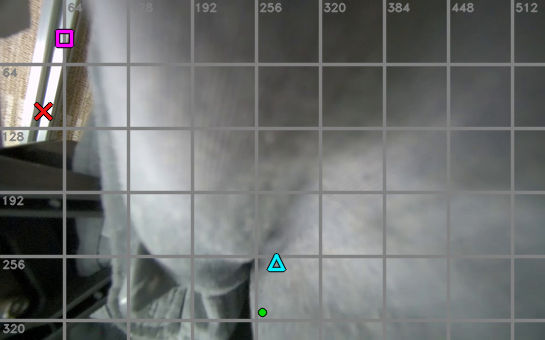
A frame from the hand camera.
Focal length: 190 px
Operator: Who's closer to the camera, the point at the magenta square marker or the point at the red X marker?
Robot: point at the magenta square marker
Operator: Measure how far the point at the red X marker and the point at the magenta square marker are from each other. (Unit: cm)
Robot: 12.7
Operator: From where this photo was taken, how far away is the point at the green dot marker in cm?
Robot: 6.3
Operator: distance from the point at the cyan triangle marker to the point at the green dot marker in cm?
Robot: 1.5
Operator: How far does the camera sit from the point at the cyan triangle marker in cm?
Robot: 6.5
